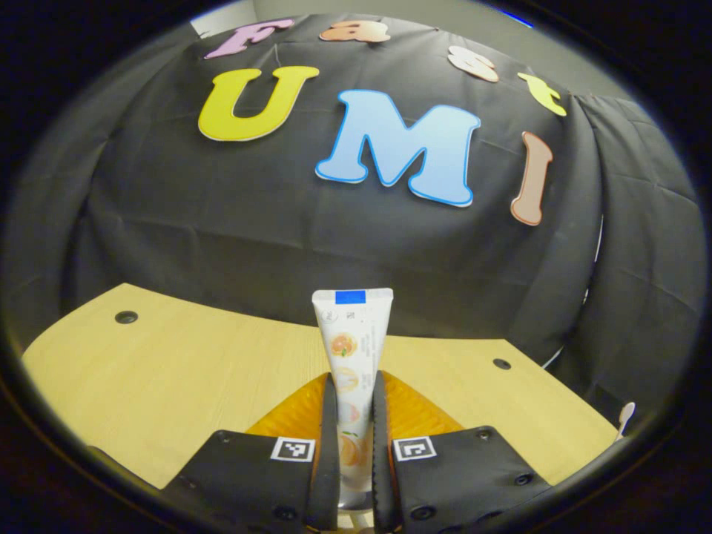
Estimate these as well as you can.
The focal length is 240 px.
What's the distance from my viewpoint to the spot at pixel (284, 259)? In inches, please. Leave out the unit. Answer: 20
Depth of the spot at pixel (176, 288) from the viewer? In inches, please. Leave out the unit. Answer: 19
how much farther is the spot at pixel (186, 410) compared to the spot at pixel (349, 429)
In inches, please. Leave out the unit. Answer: 4
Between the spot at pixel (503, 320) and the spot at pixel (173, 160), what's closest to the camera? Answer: spot at pixel (173, 160)
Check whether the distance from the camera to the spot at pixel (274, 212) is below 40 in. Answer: yes
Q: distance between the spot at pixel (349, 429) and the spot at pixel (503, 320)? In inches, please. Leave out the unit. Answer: 26
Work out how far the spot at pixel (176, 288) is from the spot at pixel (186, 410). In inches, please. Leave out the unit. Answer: 17
